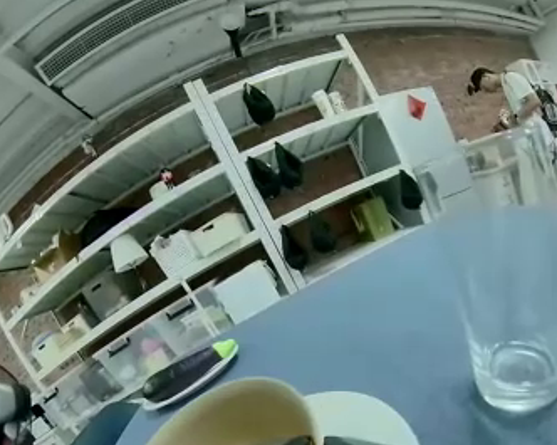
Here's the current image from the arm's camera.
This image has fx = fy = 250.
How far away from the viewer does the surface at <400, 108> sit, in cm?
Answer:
162.5 centimetres
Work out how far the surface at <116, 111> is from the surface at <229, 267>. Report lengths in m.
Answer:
1.543 metres
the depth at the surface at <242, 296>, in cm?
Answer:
133.7 centimetres
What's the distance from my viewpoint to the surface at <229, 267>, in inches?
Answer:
76.8 inches
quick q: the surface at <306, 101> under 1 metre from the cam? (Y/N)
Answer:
N
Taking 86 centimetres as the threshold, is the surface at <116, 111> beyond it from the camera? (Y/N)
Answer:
Y
